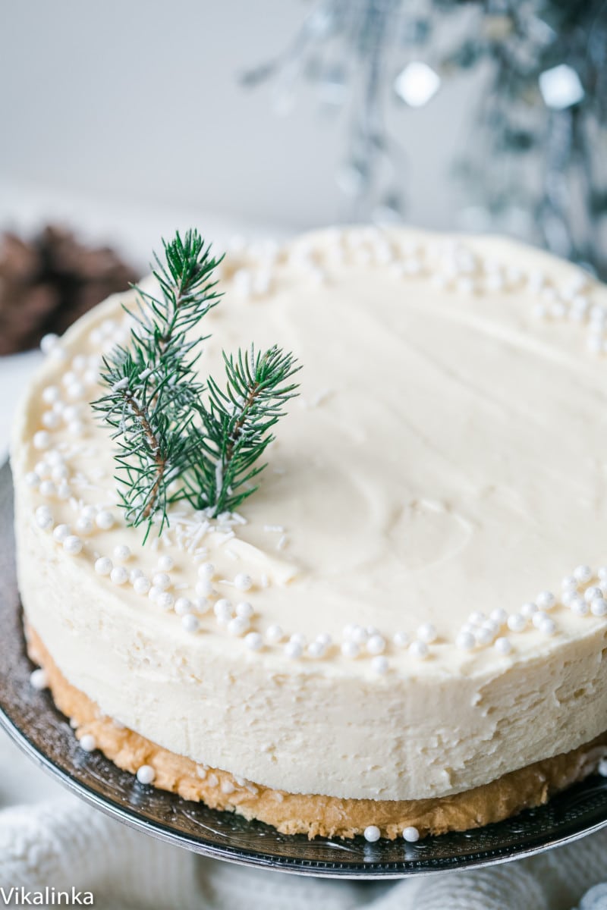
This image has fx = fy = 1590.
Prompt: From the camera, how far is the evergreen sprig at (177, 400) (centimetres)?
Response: The evergreen sprig at (177, 400) sits about 50.6 cm away.

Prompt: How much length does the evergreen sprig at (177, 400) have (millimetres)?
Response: around 93 mm

